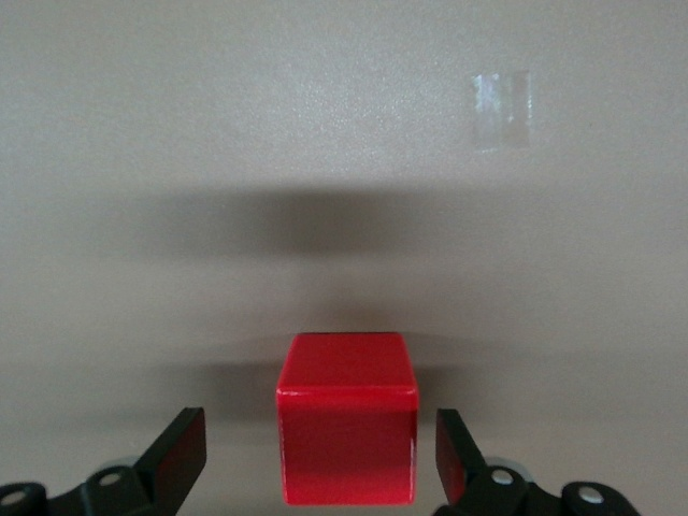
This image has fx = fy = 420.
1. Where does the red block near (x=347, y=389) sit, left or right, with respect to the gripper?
Right
